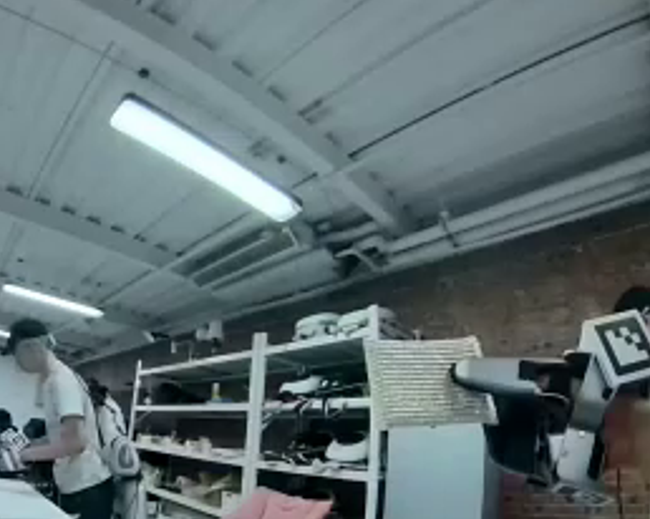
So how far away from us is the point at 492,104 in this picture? 2.48 meters
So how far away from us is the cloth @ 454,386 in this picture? 0.38 meters
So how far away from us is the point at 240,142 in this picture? 2.63 meters
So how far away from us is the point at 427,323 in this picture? 3.30 meters
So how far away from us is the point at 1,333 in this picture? 4.16 meters
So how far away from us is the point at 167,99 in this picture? 2.21 meters
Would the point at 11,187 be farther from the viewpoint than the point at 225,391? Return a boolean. false
